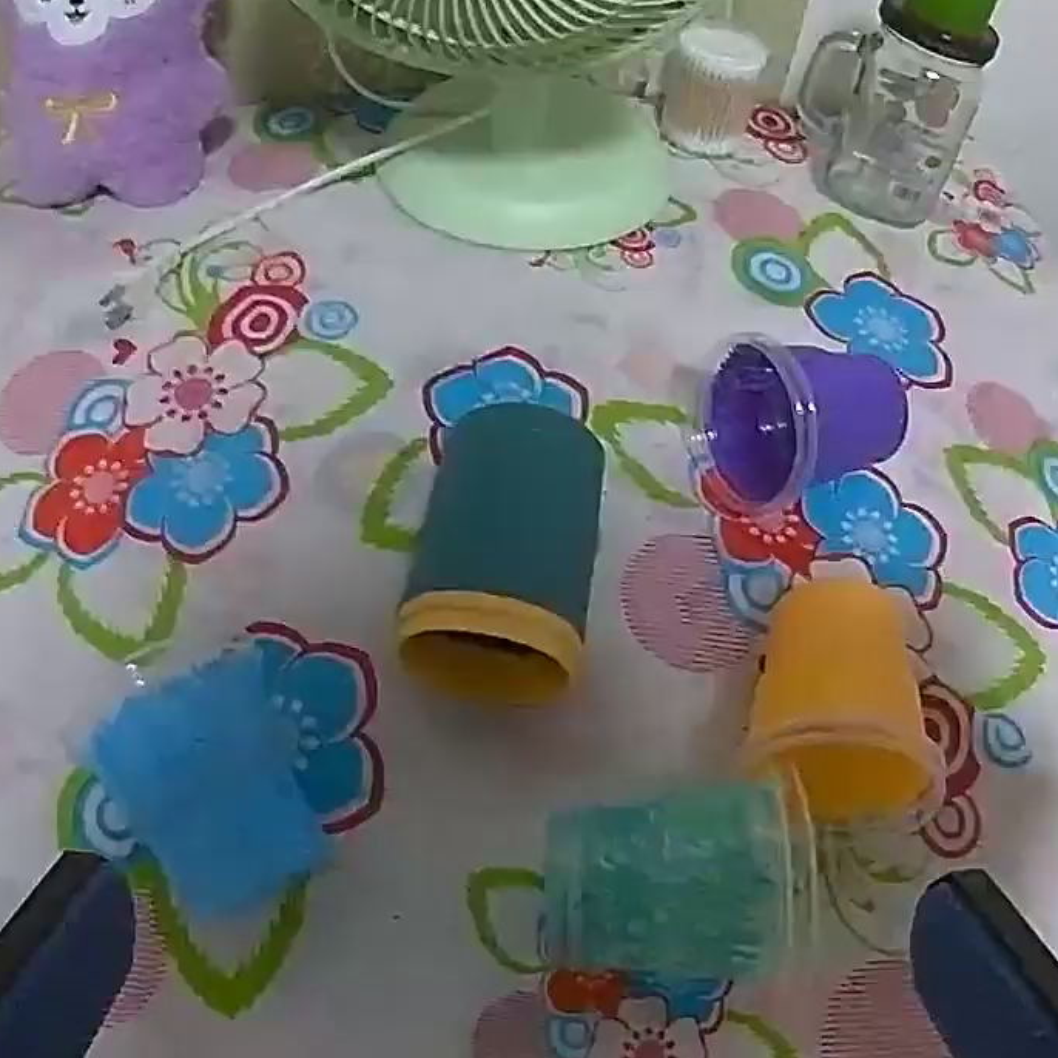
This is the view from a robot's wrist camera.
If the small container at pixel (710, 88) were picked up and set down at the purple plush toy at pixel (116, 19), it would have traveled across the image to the left.
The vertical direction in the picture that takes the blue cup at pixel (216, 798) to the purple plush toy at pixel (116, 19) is up.
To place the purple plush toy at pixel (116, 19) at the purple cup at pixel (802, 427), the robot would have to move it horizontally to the right in the image.
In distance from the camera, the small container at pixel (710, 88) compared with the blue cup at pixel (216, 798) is farther.
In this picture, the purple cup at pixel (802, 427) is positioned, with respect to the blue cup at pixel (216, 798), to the right.
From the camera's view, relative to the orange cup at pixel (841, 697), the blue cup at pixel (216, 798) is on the left.
